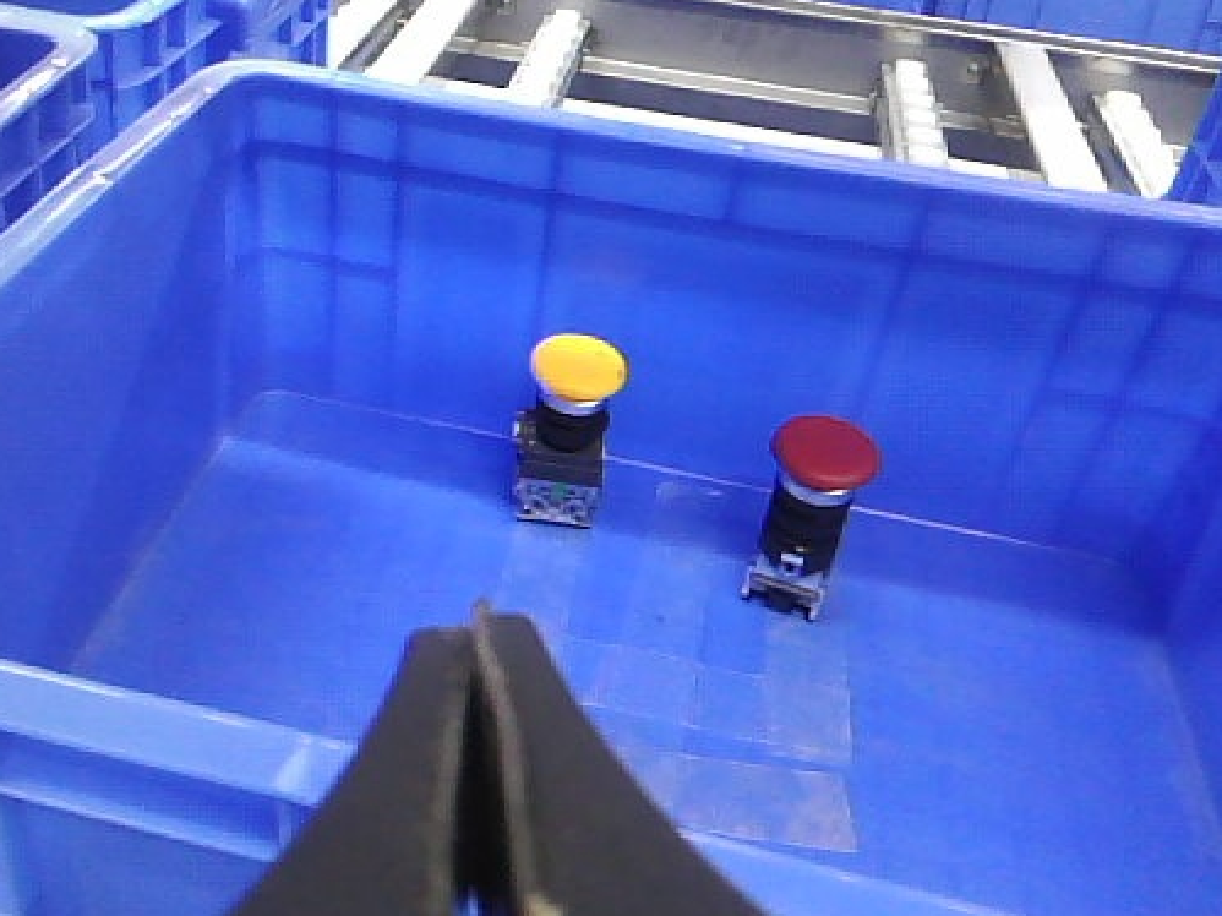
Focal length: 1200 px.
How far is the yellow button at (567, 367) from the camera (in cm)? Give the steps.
Real span ~ 3.5 cm
Opposite edges: (532, 367), (625, 367)
Apparent span = 625 - 532 = 93 px
Distance = focal length * real span / apparent span = 1200 * 3.5 / 93 = 45.2 cm
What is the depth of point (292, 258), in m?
0.50
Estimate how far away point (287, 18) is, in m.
0.66
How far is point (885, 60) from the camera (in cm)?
97.1
